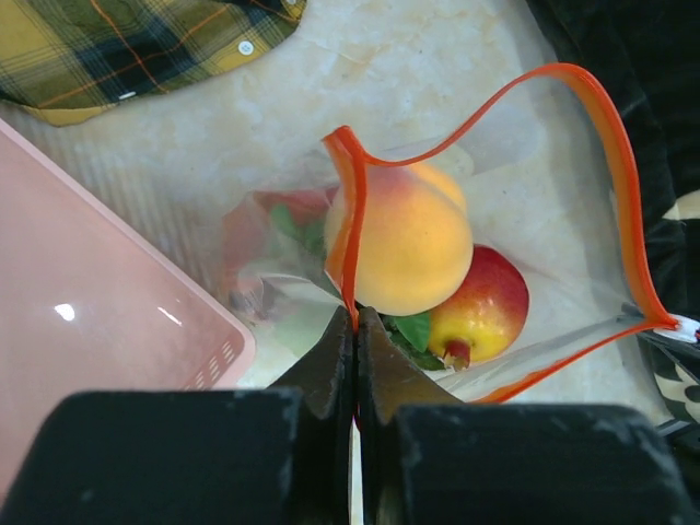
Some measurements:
1. How much greater is the camera distance to the spot at x=610, y=380 than to the spot at x=277, y=133? In centimetres, please. No need to be exact.
Relative to the spot at x=277, y=133, the spot at x=610, y=380 is further back by 11 cm.
2. what is distance of the spot at x=650, y=222 to the camera
In centimetres, please. No need to be exact.
From the lens, the spot at x=650, y=222 is about 41 cm away.
3. What's the range from the camera to the spot at x=118, y=405? In centimetres, please. No need to be exact.
The estimated depth of the spot at x=118, y=405 from the camera is 3 cm.
4. How much extra depth does the spot at x=470, y=137 have over the spot at x=348, y=388? In centimetres, please. No need to be exact.
The range offset of the spot at x=470, y=137 beyond the spot at x=348, y=388 is 36 cm.
5. Estimate the distance from the camera to the spot at x=308, y=178. In centimetres, please. No need to be exact.
Seen from the camera, the spot at x=308, y=178 lies at a depth of 38 cm.
6. how far the spot at x=277, y=133 from the spot at x=470, y=137
In centimetres, please. No need to be exact.
The direct distance between the spot at x=277, y=133 and the spot at x=470, y=137 works out to 20 cm.
7. How far apart are the spot at x=118, y=405 and the spot at x=308, y=178 in real space, point to point? In centimetres, please. No need to be exact.
Between the spot at x=118, y=405 and the spot at x=308, y=178, the distance is 36 cm.
